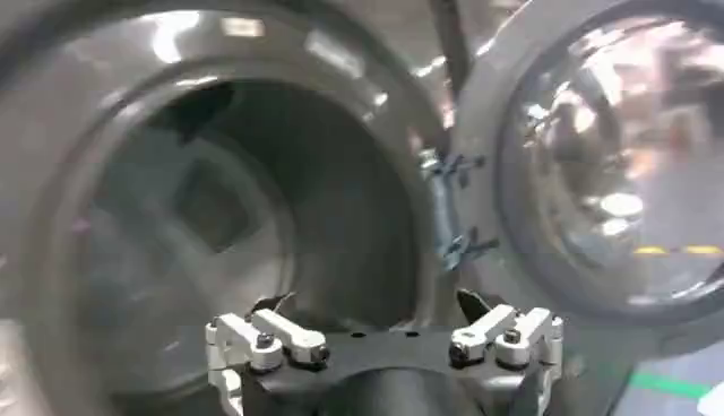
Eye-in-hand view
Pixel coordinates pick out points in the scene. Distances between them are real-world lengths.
From the spot at pixel x=22, y=260 to the spot at pixel x=242, y=225 it is 756 millimetres.
The camera is separated from the spot at pixel x=238, y=43 by 375 millimetres.
Seen from the camera, the drum seen at x=227, y=214 lies at a depth of 1004 millimetres.
In the real scene, the drum seen at x=227, y=214 and the spot at pixel x=199, y=34 are separated by 708 millimetres, point to point.
The camera depth at the spot at pixel x=137, y=32 is 319 millimetres.
The 3D distance between the spot at pixel x=52, y=159 and the spot at pixel x=238, y=43 comes to 195 millimetres.
The spot at pixel x=302, y=19 has a depth from the camera of 410 millimetres.
The photo places the spot at pixel x=22, y=260 at a depth of 267 millimetres.
